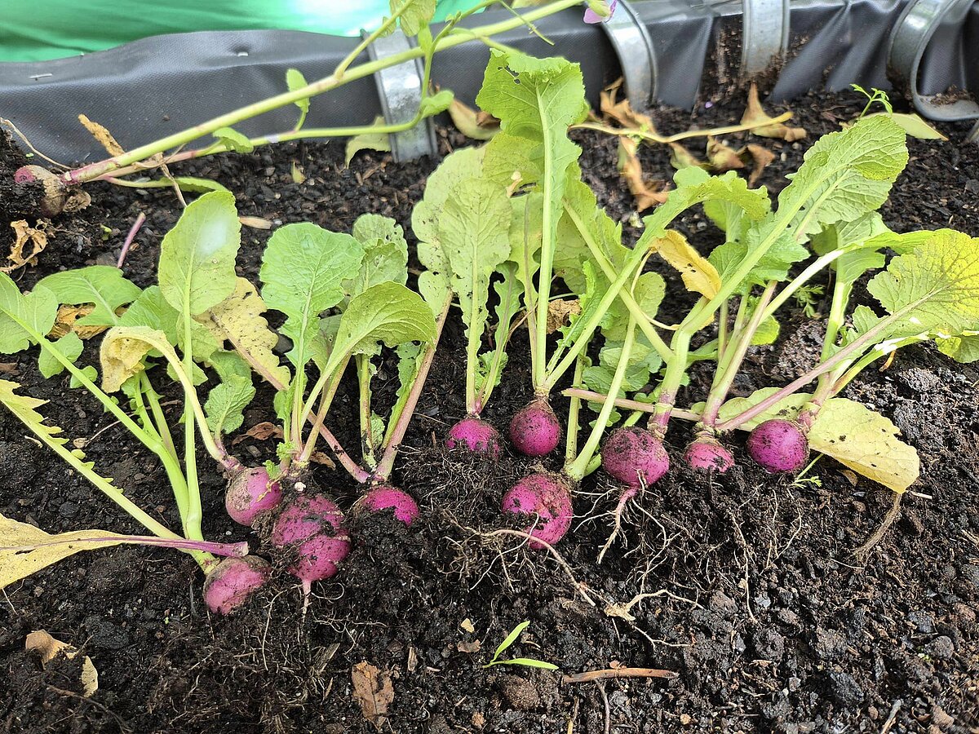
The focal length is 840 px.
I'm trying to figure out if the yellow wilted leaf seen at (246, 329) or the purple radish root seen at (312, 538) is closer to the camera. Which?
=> purple radish root
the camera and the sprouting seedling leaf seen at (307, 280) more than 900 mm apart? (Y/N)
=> N.
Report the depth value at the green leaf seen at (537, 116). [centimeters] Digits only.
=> 41.9
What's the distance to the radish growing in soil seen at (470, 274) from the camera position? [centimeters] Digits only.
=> 43.6
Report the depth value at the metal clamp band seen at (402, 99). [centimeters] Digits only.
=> 56.3
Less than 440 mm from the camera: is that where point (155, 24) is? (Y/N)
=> N.
